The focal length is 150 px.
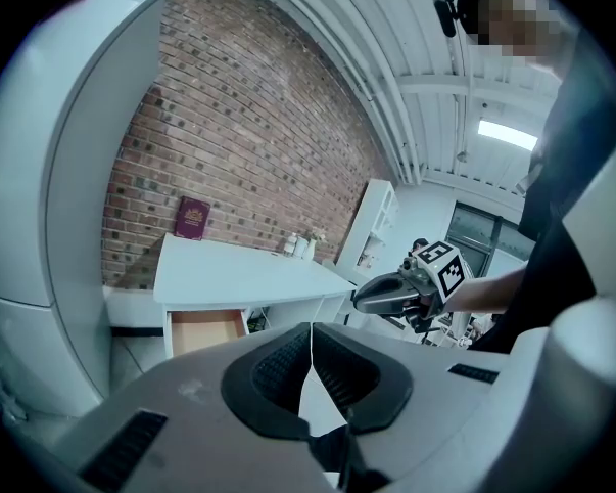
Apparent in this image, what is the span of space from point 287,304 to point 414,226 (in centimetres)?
257.0

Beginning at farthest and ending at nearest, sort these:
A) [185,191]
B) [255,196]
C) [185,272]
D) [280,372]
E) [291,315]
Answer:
[291,315] > [255,196] > [185,191] > [185,272] > [280,372]

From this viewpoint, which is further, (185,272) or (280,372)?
(185,272)

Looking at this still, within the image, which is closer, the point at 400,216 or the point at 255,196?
the point at 255,196

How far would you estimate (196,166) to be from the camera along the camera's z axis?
26.57 inches

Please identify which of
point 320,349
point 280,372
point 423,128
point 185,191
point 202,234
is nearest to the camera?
point 280,372

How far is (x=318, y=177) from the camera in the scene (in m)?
1.301

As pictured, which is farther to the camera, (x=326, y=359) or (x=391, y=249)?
(x=391, y=249)

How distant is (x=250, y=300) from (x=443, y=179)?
11.289 ft

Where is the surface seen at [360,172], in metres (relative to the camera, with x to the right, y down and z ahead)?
(0.626, -0.894, 1.711)

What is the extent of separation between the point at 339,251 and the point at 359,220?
18.19 inches

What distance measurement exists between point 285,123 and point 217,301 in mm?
1146

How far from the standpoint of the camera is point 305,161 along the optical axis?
1.148m

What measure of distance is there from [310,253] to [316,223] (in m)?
0.307

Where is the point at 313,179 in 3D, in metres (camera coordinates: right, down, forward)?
(0.044, -0.578, 1.272)

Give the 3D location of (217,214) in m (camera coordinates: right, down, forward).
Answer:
(-0.552, -0.197, 0.853)

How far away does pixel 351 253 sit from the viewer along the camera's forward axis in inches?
71.89

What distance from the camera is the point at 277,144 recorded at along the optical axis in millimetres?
942

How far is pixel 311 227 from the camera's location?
4.804ft

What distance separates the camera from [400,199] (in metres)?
2.664

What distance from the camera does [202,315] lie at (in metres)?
0.513

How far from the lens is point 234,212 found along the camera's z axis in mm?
926

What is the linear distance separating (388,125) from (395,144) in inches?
14.94
